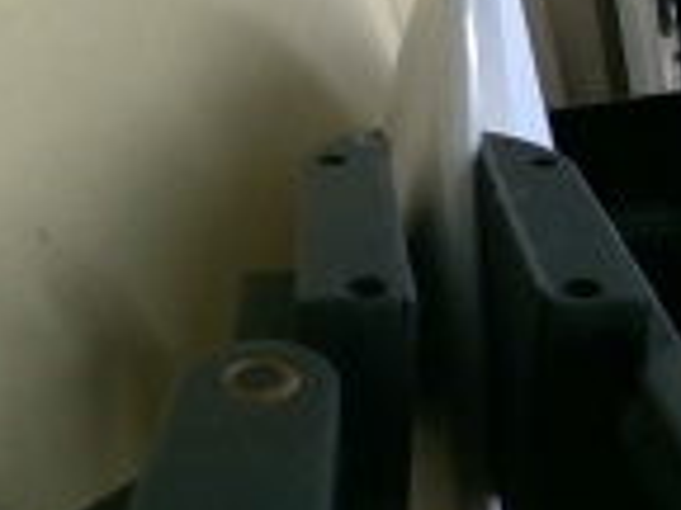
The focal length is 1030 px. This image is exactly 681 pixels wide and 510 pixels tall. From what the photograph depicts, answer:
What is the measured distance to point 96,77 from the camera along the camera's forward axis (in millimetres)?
117

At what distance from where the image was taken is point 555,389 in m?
0.078

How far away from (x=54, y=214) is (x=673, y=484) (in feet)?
0.226

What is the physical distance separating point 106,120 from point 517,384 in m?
0.062

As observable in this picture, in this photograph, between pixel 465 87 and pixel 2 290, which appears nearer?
pixel 2 290

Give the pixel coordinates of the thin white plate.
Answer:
(446, 49)

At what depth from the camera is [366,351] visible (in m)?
0.080

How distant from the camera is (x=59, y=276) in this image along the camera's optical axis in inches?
4.25

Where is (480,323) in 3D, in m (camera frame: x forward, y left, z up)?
(0.092, -0.012, -0.006)

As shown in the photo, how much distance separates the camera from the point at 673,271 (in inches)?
54.48

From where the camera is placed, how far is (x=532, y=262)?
8.1 cm

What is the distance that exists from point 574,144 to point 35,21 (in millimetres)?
1423

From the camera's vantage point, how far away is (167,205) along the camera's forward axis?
5.20 inches

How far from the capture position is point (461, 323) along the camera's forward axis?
0.312 feet

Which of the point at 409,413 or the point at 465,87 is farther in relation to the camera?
the point at 465,87

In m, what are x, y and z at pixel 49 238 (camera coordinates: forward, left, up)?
(0.106, 0.030, 0.002)

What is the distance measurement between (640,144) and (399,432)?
142.6 centimetres
